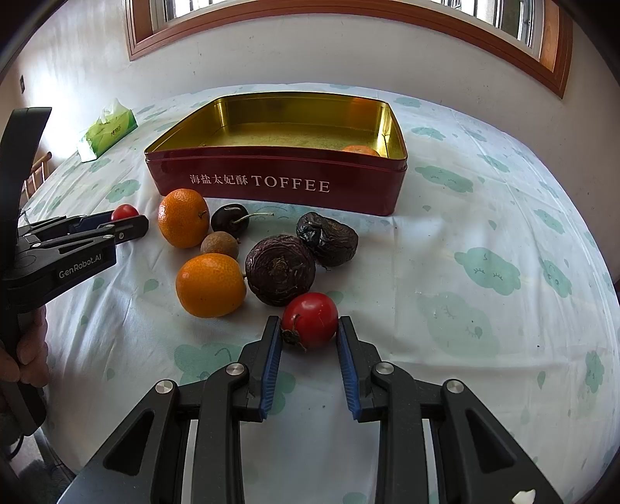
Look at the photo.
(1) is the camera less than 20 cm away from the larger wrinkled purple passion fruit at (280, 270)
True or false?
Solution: true
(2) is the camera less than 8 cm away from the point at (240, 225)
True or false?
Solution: false
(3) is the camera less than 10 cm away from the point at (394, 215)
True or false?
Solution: false
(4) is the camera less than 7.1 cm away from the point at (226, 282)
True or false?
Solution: false
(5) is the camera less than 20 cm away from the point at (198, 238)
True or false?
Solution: true
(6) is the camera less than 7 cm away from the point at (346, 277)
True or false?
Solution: false
